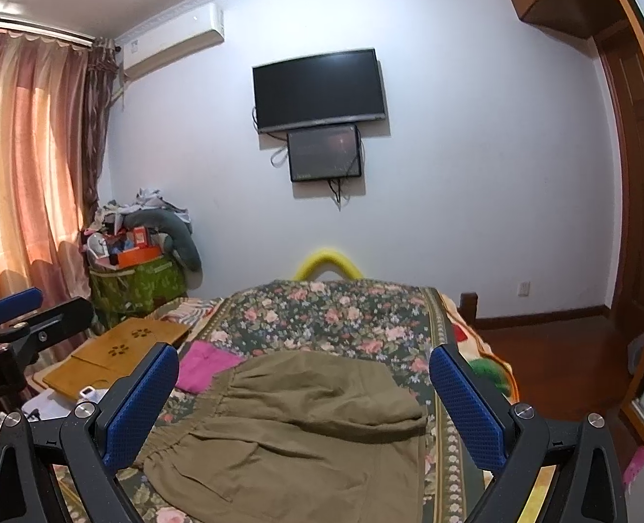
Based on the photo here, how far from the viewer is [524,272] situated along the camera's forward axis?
1.59 m

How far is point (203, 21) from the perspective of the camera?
4.503ft

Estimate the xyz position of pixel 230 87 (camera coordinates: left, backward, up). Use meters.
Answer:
(0.565, -1.619, 1.115)

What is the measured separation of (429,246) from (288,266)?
85.7 cm

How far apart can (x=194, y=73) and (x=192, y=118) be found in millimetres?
345

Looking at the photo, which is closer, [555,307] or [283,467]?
[283,467]

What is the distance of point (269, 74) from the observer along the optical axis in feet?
4.93

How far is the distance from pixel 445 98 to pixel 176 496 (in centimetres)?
191.0

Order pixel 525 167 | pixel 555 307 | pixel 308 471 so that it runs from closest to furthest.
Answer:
pixel 308 471 → pixel 525 167 → pixel 555 307

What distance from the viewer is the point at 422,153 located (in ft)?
5.07

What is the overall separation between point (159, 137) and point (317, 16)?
1.36m

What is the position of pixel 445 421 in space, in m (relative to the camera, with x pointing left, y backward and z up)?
(-0.197, -0.392, -0.247)

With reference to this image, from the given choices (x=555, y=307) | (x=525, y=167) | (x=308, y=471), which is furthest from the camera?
(x=555, y=307)

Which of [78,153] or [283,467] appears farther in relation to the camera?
[78,153]

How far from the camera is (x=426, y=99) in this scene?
1461 millimetres

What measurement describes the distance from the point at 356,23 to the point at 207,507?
2095mm

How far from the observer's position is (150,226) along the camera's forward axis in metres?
1.68

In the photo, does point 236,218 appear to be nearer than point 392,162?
No

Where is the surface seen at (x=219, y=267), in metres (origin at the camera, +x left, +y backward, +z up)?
(0.681, -1.928, -0.038)

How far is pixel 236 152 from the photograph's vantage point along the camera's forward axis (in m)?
1.72

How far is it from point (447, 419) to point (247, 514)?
0.33 meters

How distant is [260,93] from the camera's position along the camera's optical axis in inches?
60.60

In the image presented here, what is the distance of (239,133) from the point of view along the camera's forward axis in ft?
5.54
